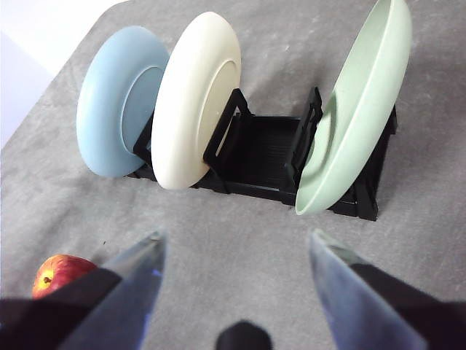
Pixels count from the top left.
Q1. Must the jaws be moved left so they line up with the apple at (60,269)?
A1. yes

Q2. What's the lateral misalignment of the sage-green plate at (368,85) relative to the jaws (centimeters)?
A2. right: 7.7

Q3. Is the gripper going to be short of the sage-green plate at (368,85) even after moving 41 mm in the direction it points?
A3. yes

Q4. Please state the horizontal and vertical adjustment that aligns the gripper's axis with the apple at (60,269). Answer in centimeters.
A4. left: 21.1; down: 17.5

